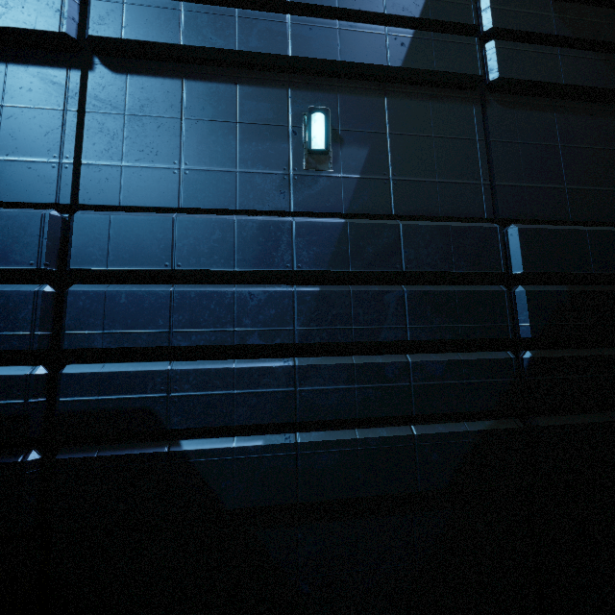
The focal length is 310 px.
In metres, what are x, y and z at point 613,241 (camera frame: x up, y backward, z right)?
(1.02, -4.75, 4.73)

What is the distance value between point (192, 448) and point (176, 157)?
3.79 metres

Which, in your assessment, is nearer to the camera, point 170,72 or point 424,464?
point 424,464

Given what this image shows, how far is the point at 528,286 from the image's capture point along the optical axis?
451 centimetres

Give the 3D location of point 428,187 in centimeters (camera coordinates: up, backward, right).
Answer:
(183, -469, 184)

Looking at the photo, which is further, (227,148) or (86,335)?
(227,148)

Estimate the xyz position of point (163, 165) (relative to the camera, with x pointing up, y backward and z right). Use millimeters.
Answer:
(1932, -4191, -1958)

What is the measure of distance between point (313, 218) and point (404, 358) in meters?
2.25

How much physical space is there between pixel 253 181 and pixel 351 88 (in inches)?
86.2

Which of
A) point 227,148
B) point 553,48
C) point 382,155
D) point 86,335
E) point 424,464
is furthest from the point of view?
point 553,48

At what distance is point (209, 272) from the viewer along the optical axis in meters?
3.89

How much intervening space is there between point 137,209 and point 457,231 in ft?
14.6

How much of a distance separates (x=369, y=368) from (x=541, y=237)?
3.31m

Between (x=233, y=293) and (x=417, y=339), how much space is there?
249 centimetres

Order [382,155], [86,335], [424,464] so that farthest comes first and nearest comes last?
1. [382,155]
2. [424,464]
3. [86,335]

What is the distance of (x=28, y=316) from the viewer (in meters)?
3.52

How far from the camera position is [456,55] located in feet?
15.9

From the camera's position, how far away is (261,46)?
4.40 meters

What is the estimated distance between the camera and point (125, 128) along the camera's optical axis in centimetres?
419

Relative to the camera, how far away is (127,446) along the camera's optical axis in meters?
3.53

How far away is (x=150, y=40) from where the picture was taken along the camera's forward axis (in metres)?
4.19

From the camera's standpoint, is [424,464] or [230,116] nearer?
[424,464]

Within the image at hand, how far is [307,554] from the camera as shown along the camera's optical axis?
3762mm
